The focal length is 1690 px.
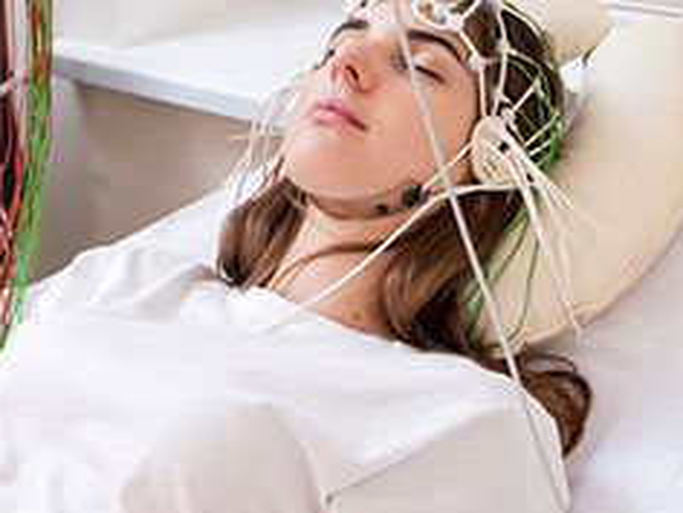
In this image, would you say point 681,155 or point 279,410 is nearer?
point 279,410

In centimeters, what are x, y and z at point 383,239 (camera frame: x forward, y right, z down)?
(143, 3, -1)

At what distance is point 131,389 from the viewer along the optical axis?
1266 millimetres

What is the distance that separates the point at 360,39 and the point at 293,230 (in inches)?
8.0

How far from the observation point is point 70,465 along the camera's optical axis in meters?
1.27

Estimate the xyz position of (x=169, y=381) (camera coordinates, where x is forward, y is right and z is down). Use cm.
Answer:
(126, -13, 9)

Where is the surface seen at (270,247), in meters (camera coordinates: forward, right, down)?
(1.53, -0.06, -0.01)

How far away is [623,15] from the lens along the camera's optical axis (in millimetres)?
2224

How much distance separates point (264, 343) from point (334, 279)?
144mm

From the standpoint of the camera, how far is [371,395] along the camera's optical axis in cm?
124

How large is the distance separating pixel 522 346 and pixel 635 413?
11cm

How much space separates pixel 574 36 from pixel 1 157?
32.1 inches

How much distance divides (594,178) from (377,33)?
0.73 feet

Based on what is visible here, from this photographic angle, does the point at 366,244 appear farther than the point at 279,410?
Yes

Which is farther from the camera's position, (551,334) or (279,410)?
(551,334)

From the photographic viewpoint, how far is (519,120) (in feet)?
4.73

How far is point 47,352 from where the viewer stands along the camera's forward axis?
1.32 meters

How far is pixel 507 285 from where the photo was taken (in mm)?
1422

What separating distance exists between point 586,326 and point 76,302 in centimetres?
44

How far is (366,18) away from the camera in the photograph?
1444 mm

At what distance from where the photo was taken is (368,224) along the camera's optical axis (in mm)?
1433
